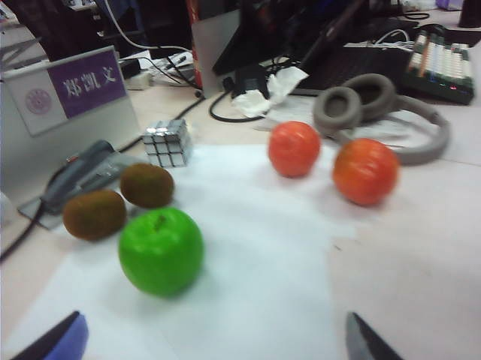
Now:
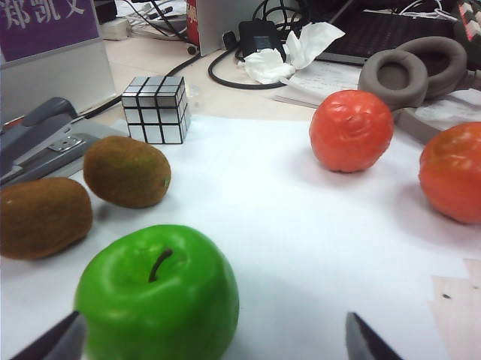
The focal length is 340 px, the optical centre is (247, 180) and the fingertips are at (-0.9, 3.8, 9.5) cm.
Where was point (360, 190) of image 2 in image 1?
[300, 188]
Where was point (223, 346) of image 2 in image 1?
[195, 269]
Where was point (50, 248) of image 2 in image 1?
[103, 231]
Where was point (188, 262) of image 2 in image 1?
[174, 222]
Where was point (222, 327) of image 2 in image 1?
[192, 255]
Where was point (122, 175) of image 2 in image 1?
[143, 187]
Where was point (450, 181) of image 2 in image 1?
[346, 178]
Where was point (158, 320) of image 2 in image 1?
[158, 249]
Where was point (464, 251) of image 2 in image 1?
[358, 222]
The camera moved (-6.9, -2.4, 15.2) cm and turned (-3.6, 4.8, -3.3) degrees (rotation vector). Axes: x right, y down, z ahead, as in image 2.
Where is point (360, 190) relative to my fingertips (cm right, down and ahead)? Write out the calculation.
In image 1: (300, 188)
Lens distortion: small
With the camera's turn undone = (300, 188) rotated by (3.6, -4.8, 3.3) degrees = (271, 169)
Disparity in x = 271 - 360 = -89 px
Pixels from centre = 271 - 247 = 24 px
Depth = (focal length · move right - pixels from centre · move ahead) / disparity = (340 · (-6.9) - 24 · 15.2) / (-89) = (-2346 - 364.8) / (-89) = -2710.8 / (-89) = 30.5 cm
Right of the camera = (x - centre x) · depth / focal length = (360 - 247) · 30.5 / 340 = 10.1 cm
Down from the camera = (y - centre y) · depth / focal length = (190 - 180) · 30.5 / 340 = 0.9 cm
Offset = (right, down, depth) - fingertips = (10.1, 0.9, 30.5) - (-0.9, 3.8, 9.5) = (11.0, -2.9, 21.0) cm
Between the fingers? no
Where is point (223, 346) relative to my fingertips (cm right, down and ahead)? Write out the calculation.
In image 1: (195, 269)
Lens distortion: small
With the camera's turn undone = (195, 269) rotated by (3.6, -4.8, 3.3) degrees = (162, 244)
Disparity in y = 244 - 346 = -102 px
Pixels from centre = 244 - 180 = 64 px
Depth = (focal length · move down - pixels from centre · move ahead) / disparity = (340 · (-2.4) - 64 · 15.2) / (-102) = (-816 - 972.8) / (-102) = -1788.8 / (-102) = 17.5 cm
Right of the camera = (x - centre x) · depth / focal length = (223 - 247) · 17.5 / 340 = -1.2 cm
Down from the camera = (y - centre y) · depth / focal length = (346 - 180) · 17.5 / 340 = 8.5 cm
Offset = (right, down, depth) - fingertips = (-1.2, 8.5, 17.5) - (-0.9, 3.8, 9.5) = (-0.3, 4.7, 8.0) cm
Between the fingers? no
